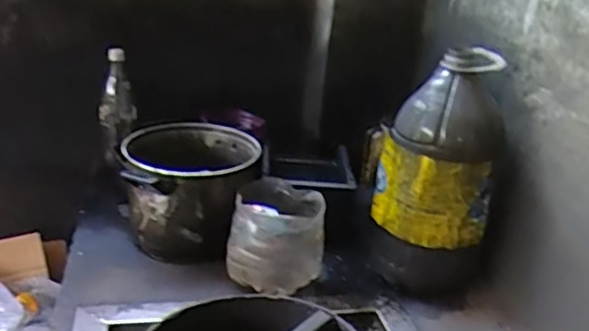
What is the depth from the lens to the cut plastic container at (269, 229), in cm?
103.8
